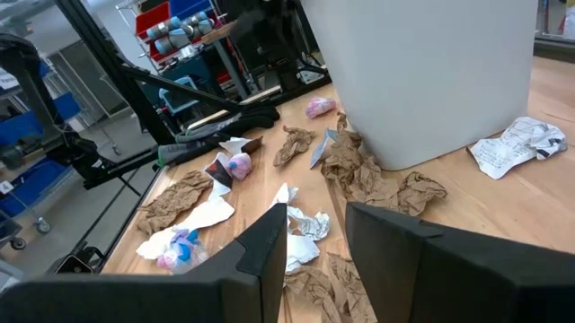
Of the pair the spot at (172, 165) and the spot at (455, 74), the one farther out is the spot at (172, 165).
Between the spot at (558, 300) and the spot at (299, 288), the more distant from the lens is the spot at (299, 288).
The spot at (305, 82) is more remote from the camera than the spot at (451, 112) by 41.6 cm.
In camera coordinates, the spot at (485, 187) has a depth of 27.9 cm.
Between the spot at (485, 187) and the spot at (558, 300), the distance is 29.1 cm.
